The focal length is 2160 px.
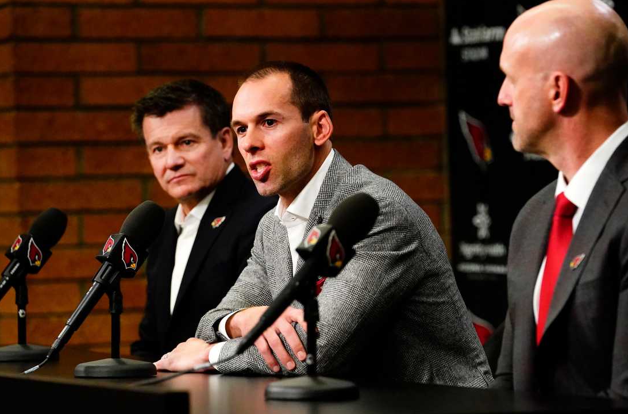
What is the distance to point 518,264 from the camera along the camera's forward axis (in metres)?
4.45

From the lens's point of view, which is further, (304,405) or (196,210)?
(196,210)

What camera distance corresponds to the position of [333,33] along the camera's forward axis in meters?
8.98

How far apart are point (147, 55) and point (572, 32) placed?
4.92 m

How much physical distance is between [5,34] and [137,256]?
419 centimetres

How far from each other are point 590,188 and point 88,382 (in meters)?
1.02

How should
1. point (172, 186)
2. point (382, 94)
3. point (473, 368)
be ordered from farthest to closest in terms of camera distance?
point (382, 94), point (172, 186), point (473, 368)

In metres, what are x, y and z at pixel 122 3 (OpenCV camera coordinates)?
(-0.78, -0.83, 8.77)

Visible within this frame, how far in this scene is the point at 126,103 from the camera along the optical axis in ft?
28.9

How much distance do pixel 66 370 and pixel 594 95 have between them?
1.57 m

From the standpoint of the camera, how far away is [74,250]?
8801mm

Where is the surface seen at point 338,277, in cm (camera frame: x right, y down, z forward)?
(6, 17, 507)

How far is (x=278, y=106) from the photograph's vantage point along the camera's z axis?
19.2 feet

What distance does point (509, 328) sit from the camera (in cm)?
452

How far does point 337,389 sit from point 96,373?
3.34ft

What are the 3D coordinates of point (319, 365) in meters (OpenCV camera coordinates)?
(0.01, 0.37, 4.96)

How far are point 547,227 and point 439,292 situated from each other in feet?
3.32

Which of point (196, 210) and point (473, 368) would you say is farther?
point (196, 210)

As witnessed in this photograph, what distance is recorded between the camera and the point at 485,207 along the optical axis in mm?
8021

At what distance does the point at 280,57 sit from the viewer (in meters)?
8.89

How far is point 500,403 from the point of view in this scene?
366 cm

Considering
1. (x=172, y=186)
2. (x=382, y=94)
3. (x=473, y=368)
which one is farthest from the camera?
(x=382, y=94)
